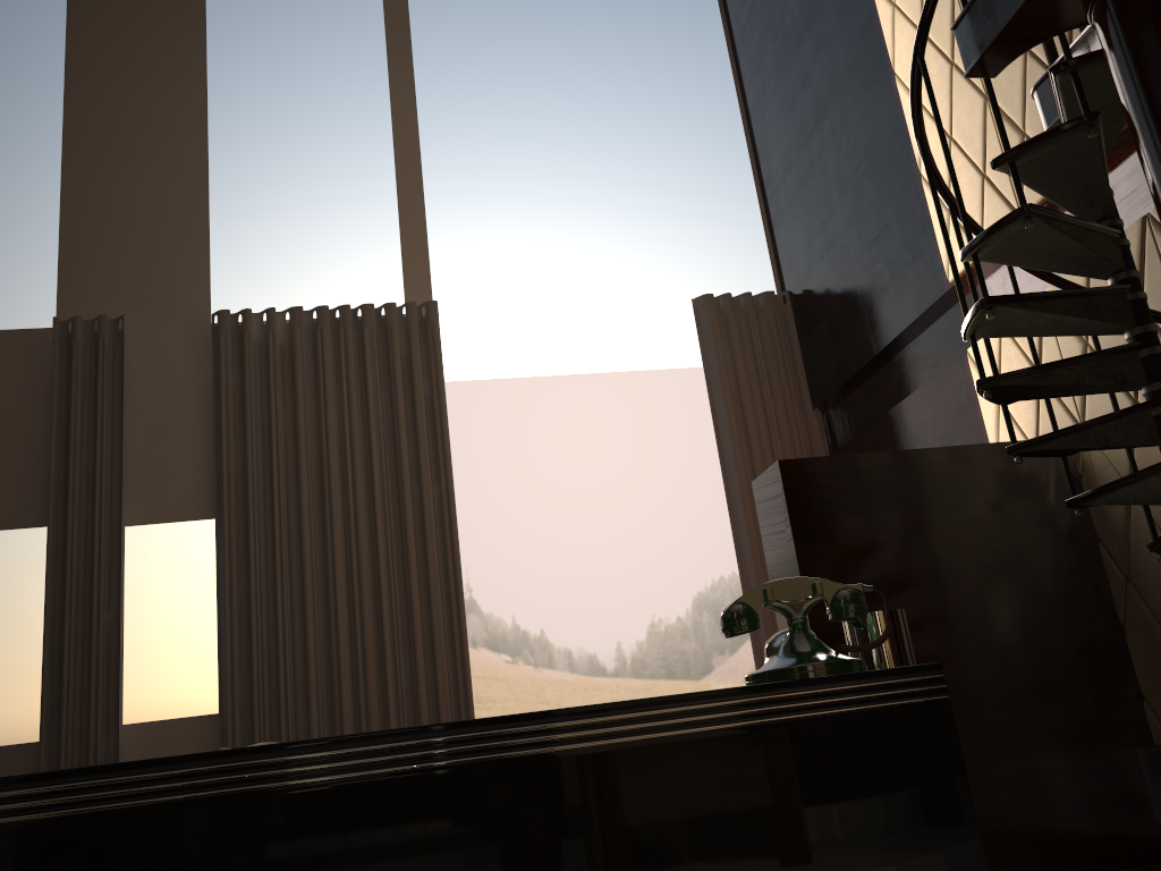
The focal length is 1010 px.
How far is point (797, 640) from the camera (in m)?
1.21
